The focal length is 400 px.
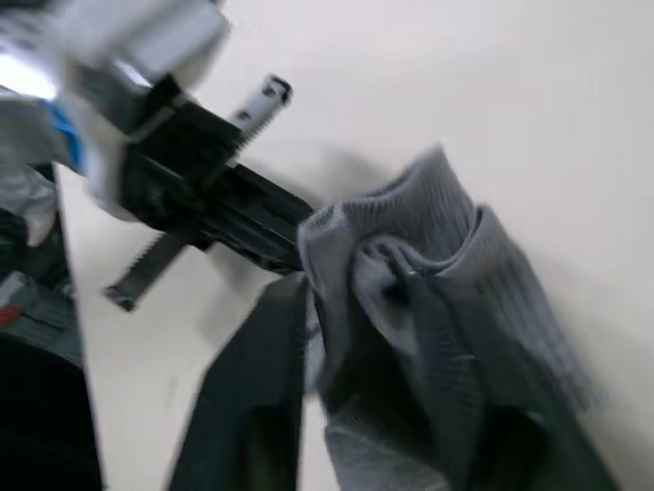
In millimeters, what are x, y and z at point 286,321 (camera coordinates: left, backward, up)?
(8, -75, -14)

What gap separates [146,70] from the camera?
4.39 inches

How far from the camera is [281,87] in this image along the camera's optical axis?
0.175 meters

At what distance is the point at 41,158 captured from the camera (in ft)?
0.631

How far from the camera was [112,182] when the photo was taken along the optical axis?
0.152 m

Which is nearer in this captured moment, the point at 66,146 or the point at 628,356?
the point at 628,356

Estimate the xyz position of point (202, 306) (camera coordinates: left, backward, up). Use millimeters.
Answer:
(68, -217, -34)

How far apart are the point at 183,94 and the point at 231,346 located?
107 millimetres

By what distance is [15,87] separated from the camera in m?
0.169

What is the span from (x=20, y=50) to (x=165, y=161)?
0.094m

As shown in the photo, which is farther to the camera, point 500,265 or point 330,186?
point 330,186

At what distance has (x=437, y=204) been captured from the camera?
11.7cm

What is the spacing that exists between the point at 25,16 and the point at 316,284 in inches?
7.66

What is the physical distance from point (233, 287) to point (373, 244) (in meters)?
0.129

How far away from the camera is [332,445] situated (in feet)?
0.340

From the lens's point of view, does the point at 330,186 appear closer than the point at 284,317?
No

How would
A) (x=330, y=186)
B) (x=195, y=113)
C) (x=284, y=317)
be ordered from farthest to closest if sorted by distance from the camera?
(x=330, y=186)
(x=195, y=113)
(x=284, y=317)

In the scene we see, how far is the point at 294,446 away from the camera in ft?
0.204

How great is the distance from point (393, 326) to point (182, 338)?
158 mm

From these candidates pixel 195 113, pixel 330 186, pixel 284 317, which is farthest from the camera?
pixel 330 186

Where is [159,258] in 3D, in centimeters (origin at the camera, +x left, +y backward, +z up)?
(7.1, -17.0, -0.6)

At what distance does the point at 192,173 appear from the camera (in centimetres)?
14.8

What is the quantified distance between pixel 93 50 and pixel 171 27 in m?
0.023
